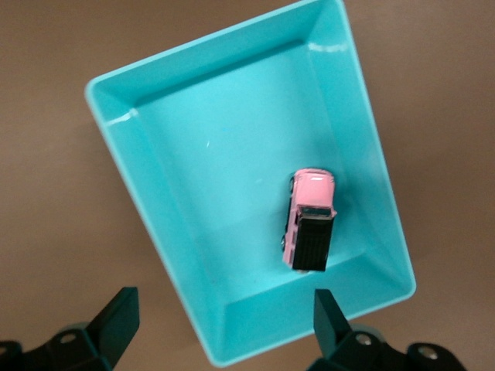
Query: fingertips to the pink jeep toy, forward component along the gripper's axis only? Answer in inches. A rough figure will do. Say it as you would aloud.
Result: Seven inches
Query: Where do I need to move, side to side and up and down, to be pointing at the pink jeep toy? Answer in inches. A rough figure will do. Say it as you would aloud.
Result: Right by three inches; up by zero inches
